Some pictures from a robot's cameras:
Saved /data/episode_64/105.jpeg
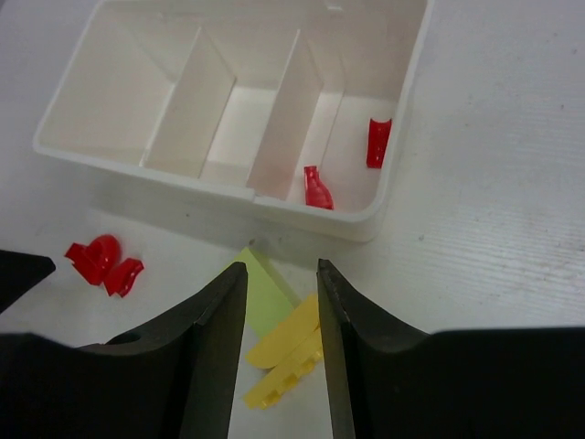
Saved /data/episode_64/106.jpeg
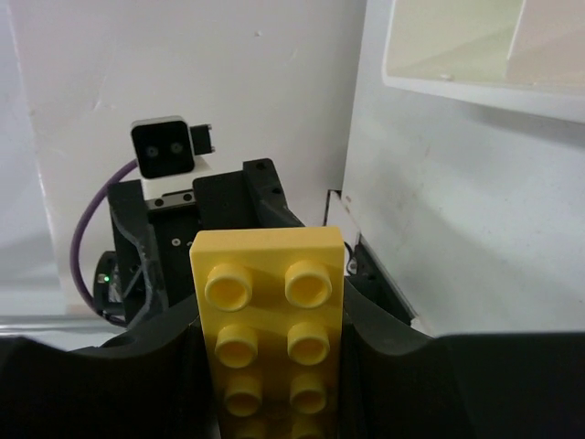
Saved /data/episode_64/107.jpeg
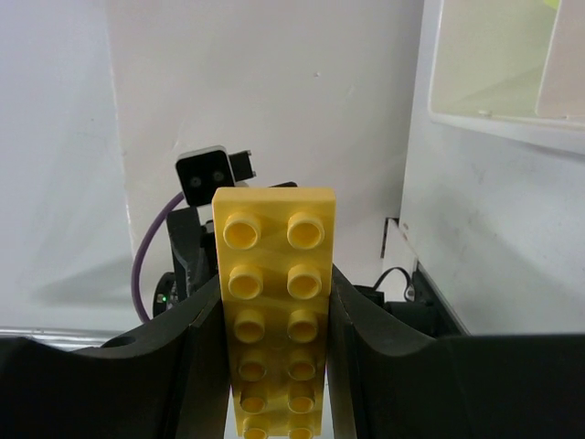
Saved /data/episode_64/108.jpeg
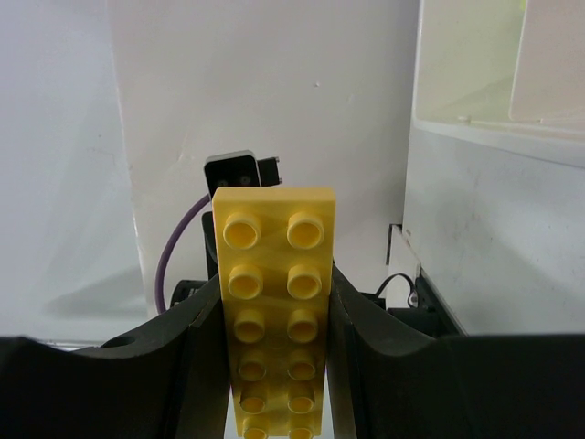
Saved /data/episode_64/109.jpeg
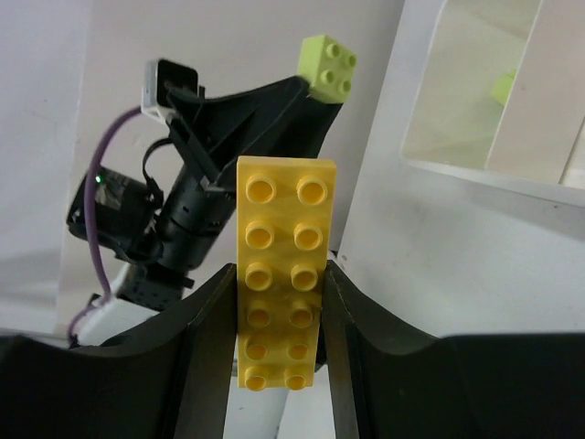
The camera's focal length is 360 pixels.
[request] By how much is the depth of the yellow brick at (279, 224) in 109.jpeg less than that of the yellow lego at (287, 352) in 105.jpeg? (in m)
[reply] 0.102 m
